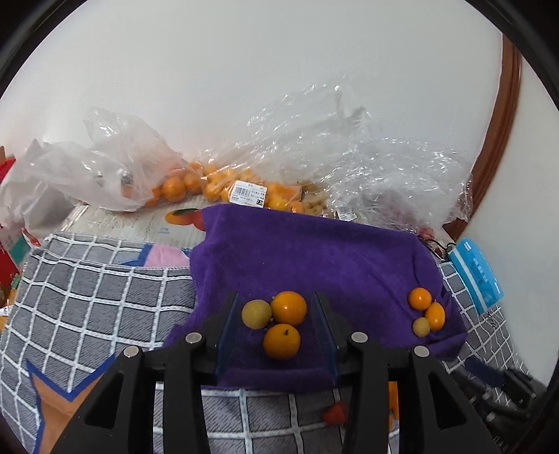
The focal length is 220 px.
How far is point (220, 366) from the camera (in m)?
0.069
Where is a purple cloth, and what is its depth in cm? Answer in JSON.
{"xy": [257, 253], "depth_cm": 25.7}
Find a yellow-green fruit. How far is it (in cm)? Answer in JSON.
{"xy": [257, 311], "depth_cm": 18.2}
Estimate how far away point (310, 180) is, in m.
0.345
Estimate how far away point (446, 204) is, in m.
0.385
